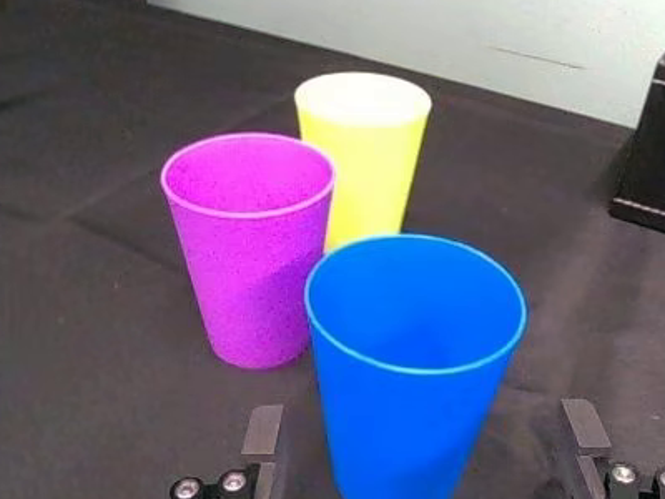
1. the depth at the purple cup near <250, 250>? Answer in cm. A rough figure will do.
23
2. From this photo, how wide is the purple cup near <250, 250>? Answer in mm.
55
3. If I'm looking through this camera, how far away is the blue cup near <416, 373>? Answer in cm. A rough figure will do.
16
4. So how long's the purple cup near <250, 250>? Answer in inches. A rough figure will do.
4
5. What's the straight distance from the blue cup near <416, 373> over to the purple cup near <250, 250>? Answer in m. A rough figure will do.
0.09
